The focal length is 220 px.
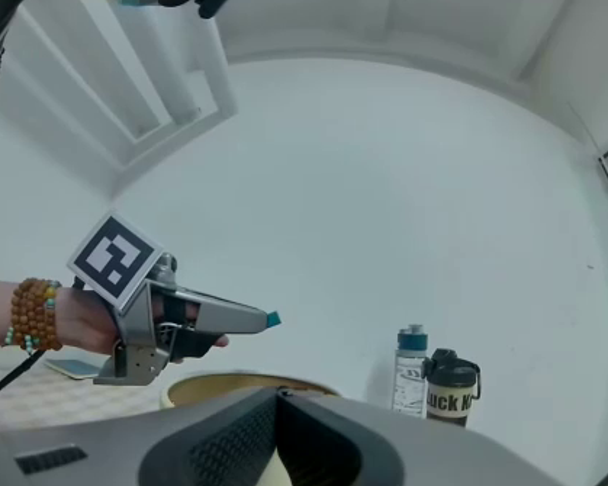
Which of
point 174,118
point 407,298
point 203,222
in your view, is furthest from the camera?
point 174,118

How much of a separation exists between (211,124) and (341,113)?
57.1cm

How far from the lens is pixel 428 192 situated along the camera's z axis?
756mm

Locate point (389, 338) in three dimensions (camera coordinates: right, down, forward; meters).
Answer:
(0.249, 0.263, 0.569)

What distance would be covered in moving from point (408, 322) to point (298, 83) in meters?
1.148

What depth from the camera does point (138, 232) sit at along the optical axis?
0.500 feet

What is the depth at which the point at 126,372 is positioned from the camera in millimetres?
139

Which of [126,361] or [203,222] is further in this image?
[203,222]

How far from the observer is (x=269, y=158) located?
80.3cm

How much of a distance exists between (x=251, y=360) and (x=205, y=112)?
109.5 cm

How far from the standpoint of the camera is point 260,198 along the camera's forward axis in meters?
0.737

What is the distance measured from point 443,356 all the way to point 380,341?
0.846 feet

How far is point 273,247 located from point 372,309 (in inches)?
13.65

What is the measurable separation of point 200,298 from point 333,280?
48.7 centimetres

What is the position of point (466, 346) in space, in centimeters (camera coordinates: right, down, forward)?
(51.2, 29.5, 55.7)

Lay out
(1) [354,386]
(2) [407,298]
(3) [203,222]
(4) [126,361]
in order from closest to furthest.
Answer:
(4) [126,361] < (1) [354,386] < (2) [407,298] < (3) [203,222]

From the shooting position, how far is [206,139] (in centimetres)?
85.6

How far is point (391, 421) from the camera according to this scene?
0.213ft

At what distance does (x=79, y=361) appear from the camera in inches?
19.02

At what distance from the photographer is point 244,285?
2.047ft

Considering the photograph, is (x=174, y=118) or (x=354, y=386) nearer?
(x=354, y=386)

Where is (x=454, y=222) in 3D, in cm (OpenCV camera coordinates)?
(53.0, -8.4, 71.3)
